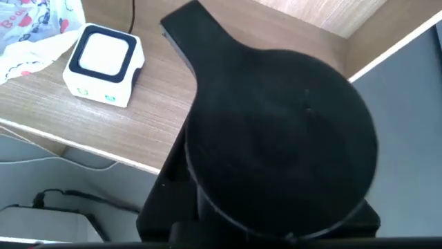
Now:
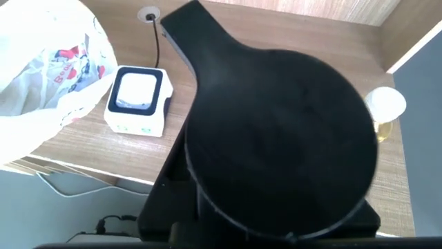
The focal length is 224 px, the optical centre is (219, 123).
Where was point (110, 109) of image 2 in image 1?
[71, 68]
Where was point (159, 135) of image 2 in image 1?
[124, 105]
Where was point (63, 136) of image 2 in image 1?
[7, 90]
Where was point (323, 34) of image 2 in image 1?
[298, 35]
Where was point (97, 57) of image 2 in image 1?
[60, 8]
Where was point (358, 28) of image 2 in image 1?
[329, 36]
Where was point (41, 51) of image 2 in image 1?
out of view
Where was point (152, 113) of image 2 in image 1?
[120, 81]
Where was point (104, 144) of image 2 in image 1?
[59, 106]
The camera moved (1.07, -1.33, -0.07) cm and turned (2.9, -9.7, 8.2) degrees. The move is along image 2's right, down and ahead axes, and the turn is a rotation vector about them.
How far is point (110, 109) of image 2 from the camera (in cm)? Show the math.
Match in image 1: (71, 68)
Lens distortion: small
With the camera's turn undone = (71, 68) rotated by (-2.9, 9.7, -8.2) degrees = (117, 101)
Parallax in y = 101 - 109 = -8 px, too small to triangulate
Depth by eye ≈ 38.8 cm
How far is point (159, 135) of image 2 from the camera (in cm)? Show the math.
Match in image 1: (124, 105)
Lens distortion: small
With the camera's turn undone = (124, 105) rotated by (-2.9, 9.7, -8.2) degrees = (165, 127)
Parallax in y = 127 - 135 = -8 px, too small to triangulate
Depth by eye ≈ 41.8 cm
